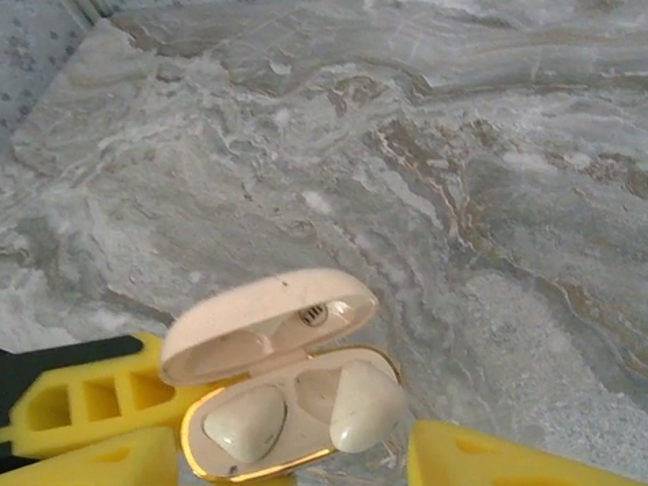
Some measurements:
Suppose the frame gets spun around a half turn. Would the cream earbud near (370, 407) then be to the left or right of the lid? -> left
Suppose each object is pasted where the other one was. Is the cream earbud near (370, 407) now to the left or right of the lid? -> left
